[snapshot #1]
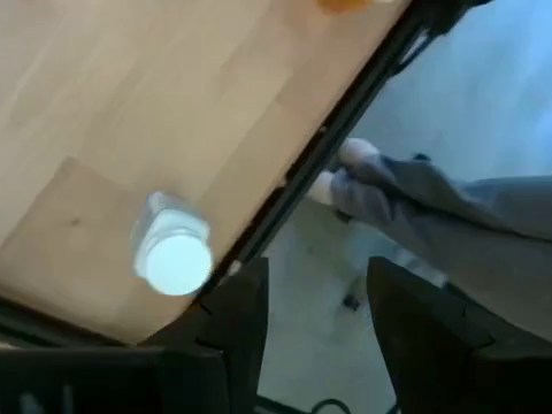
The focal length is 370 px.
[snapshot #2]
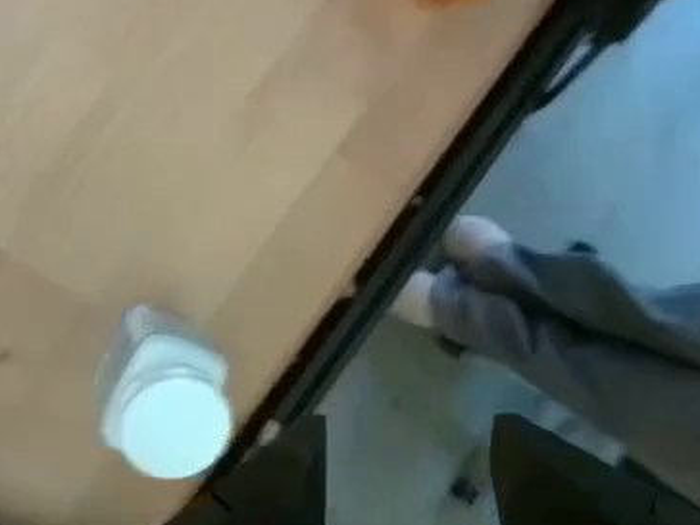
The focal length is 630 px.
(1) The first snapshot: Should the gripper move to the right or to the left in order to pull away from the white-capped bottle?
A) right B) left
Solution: A) right
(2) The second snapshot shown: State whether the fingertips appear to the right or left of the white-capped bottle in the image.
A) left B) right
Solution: B) right
